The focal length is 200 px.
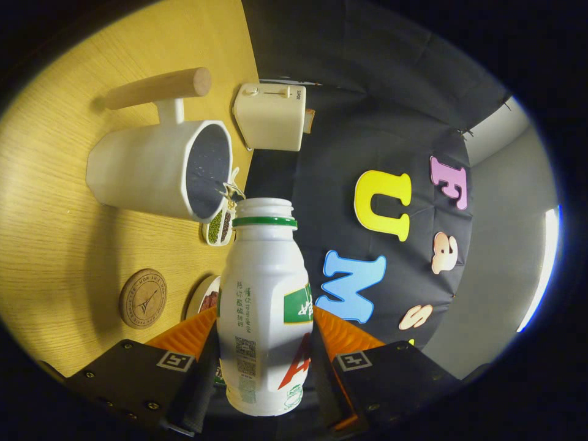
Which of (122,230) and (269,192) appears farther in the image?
(269,192)

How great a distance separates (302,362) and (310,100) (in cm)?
111.2

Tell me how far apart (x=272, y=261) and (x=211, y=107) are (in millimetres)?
372

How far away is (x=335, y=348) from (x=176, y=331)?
0.090 metres

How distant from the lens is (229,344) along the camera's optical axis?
9.0 centimetres

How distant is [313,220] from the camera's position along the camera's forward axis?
0.776 metres

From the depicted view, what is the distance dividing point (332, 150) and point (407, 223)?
0.497m

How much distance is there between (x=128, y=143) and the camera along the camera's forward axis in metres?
0.091

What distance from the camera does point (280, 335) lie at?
87mm

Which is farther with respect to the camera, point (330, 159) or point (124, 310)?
point (330, 159)

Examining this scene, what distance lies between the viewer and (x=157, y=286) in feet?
0.682

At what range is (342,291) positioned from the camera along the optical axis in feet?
2.453

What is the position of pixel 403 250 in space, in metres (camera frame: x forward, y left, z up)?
(0.792, -0.491, -0.146)

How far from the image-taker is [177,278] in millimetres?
277

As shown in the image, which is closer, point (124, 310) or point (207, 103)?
point (124, 310)

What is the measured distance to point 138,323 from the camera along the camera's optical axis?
0.157 metres

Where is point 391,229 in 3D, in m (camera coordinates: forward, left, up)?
(0.799, -0.426, -0.042)

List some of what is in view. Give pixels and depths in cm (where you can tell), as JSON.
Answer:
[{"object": "wooden table", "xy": [48, 233]}, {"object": "bottle", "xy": [263, 307], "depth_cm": 8.8}, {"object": "white cup", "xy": [146, 165], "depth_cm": 9.1}, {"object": "cream toaster", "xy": [270, 116], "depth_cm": 38.4}, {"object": "round coaster", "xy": [143, 298], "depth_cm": 17.4}]
